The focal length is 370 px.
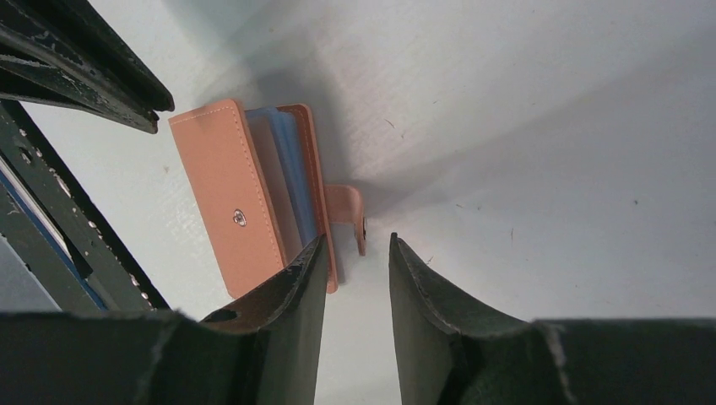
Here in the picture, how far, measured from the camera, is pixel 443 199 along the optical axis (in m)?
0.168

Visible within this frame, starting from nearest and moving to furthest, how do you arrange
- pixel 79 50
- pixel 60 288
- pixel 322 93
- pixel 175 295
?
pixel 79 50
pixel 322 93
pixel 175 295
pixel 60 288

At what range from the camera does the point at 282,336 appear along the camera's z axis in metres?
0.062

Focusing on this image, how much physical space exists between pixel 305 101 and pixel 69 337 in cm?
15.7

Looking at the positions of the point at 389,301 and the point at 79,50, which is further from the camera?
the point at 389,301

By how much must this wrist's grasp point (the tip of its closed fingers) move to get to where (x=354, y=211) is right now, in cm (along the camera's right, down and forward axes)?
(-0.2, -1.2, 3.8)

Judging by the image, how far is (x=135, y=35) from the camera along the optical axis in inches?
7.77

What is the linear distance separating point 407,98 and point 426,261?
0.263ft

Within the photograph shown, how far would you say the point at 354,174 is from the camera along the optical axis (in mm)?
180

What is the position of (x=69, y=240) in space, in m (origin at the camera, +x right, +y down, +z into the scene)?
(-0.237, 0.030, 0.293)

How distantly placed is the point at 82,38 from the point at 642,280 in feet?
0.762

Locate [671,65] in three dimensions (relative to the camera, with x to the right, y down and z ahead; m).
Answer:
(0.105, -0.046, 0.122)

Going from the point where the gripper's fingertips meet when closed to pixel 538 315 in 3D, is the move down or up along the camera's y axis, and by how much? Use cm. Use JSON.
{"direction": "down", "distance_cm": 3.7}

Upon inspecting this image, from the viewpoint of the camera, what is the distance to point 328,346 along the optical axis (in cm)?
23.1

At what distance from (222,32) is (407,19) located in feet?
0.305

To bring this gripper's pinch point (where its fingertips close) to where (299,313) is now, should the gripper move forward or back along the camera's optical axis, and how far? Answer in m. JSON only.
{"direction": "back", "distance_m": 0.072}

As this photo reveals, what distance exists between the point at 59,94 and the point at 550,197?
200mm

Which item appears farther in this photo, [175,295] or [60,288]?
[60,288]

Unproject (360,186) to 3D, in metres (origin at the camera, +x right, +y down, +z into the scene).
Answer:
(-0.001, -0.008, 0.181)

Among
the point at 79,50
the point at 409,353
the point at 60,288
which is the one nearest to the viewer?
the point at 409,353

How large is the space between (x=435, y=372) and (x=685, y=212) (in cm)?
13.7

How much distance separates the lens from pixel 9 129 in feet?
0.878

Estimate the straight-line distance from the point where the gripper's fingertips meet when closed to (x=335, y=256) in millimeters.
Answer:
56

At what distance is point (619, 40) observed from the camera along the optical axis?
12.4cm

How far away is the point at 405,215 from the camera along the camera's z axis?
0.584 feet

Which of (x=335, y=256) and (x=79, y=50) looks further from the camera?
(x=335, y=256)

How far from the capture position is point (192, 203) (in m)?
0.229
